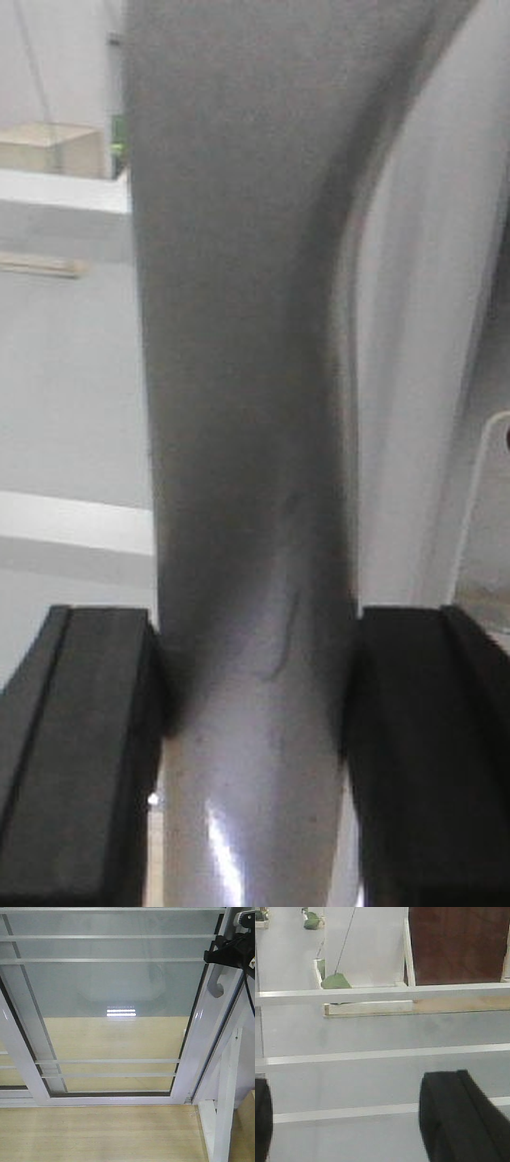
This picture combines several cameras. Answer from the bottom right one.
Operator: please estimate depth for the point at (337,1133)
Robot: 422 mm.
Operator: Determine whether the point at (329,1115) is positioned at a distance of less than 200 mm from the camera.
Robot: No.
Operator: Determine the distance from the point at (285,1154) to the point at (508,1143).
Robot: 380 mm.
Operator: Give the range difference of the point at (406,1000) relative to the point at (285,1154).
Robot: -59 mm.
